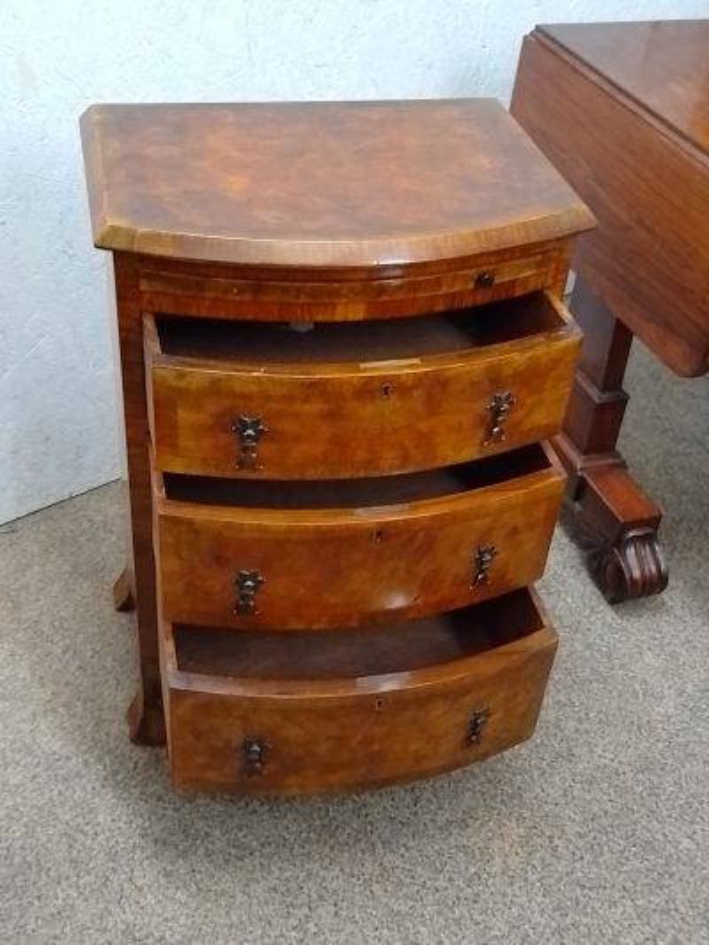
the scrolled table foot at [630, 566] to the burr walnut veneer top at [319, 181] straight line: 0.86 meters
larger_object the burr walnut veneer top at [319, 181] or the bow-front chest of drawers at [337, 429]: The bow-front chest of drawers
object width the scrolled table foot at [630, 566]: 0.09 meters
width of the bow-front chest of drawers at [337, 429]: 0.46 meters
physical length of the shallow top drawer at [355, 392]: 0.44 meters
